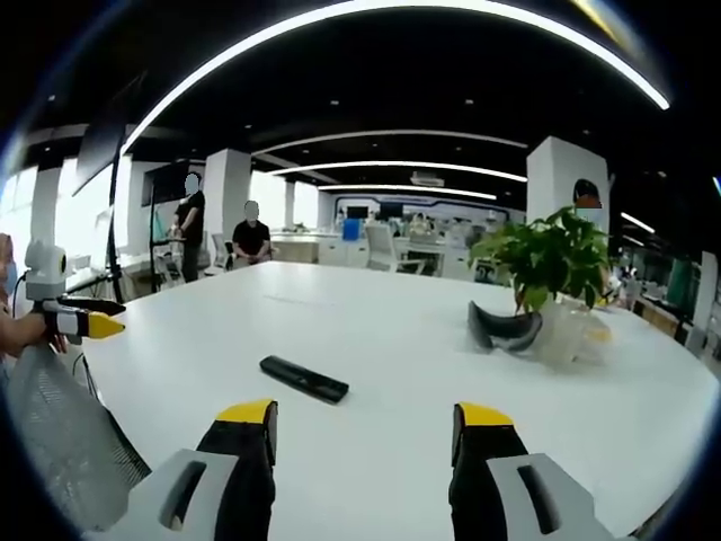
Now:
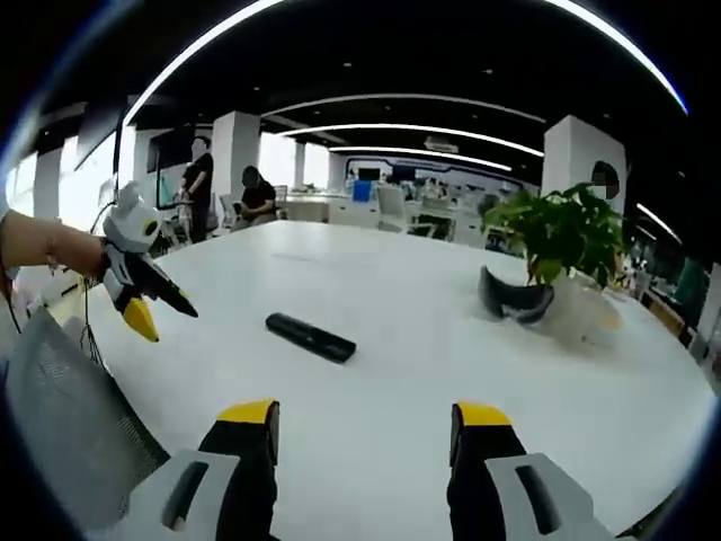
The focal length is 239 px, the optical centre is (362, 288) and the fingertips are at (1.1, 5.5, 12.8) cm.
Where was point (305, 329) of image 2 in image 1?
[299, 371]
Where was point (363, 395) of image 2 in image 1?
[357, 433]
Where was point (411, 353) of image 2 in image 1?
[403, 390]
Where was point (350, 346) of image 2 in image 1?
[343, 387]
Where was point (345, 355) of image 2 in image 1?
[338, 396]
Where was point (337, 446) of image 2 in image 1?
[333, 482]
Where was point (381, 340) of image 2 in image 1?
[373, 379]
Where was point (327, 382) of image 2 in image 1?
[320, 422]
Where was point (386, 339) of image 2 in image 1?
[379, 378]
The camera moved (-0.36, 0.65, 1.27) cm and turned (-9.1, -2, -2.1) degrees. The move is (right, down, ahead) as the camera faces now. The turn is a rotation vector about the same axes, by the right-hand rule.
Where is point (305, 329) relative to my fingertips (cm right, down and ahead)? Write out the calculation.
Same point in image 1: (299, 371)
Lens distortion: small
With the camera's turn undone = (299, 371) rotated by (9.1, 2, 2.1) degrees = (308, 328)
Disparity in x = 308 - 305 = 3 px, too small to triangulate
Depth by eye ~ 33.7 cm
Right of the camera ~ -8.2 cm
Down from the camera ~ 5.9 cm
From the fingertips = (right, down, depth) - fingertips = (-8.2, 5.9, 33.7) - (1.1, 5.5, 12.8) = (-9.3, 0.4, 20.9) cm
Between the fingers? no
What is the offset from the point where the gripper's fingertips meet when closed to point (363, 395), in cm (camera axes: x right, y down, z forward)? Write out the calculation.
Same point in image 1: (357, 433)
Lens distortion: too large to triangulate
Depth by eye ~ 25.2 cm
Right of the camera ~ 0.1 cm
Down from the camera ~ 12.1 cm
From the fingertips = (right, down, depth) - fingertips = (0.1, 12.1, 25.2) - (1.1, 5.5, 12.8) = (-1.0, 6.6, 12.4) cm
Between the fingers? no
